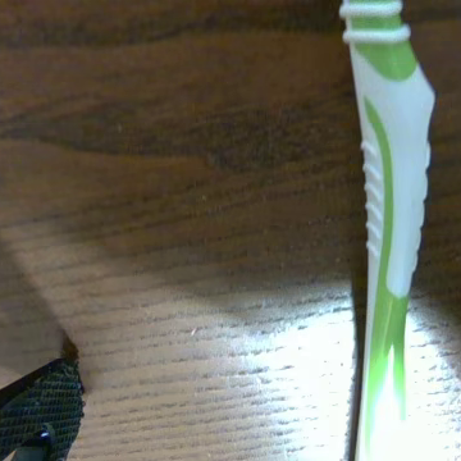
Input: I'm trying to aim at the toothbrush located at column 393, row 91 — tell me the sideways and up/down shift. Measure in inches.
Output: 0.8 inches right, then 2.5 inches up.
